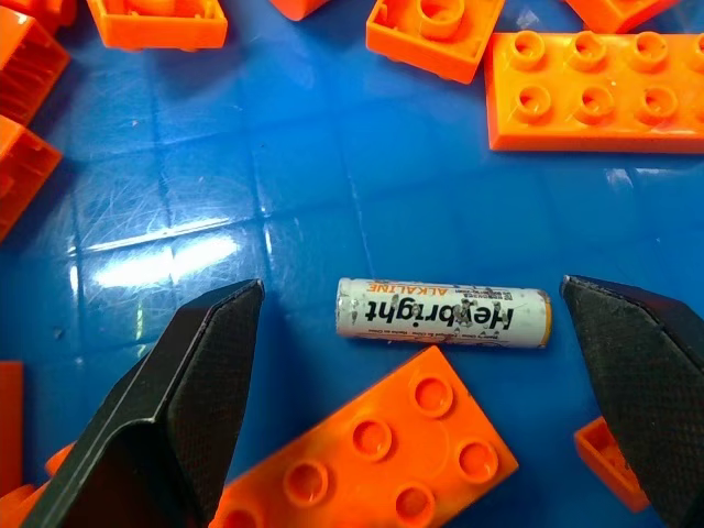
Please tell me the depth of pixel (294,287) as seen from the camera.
Roughly 0.110 meters.
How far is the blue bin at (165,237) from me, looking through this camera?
Roughly 0.113 meters.
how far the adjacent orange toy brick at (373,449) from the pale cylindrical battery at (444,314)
Roughly 0.033 meters.
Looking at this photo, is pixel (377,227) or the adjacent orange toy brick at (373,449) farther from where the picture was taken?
Pixel (377,227).
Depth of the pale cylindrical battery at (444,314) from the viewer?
Roughly 0.098 meters.
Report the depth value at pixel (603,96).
Roughly 0.109 meters.
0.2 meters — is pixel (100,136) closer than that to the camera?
Yes.
